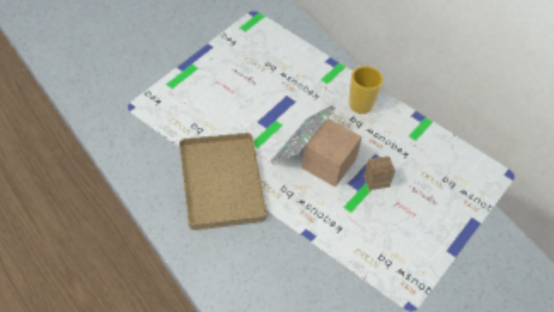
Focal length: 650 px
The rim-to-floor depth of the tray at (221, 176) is 0.7 inches.
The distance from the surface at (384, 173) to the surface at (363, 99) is 6.6 inches.
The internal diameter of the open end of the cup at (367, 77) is 2.0 inches.
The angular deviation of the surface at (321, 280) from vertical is 90 deg.
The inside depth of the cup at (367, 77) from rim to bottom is 2.7 inches.
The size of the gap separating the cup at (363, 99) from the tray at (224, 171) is 7.9 inches.
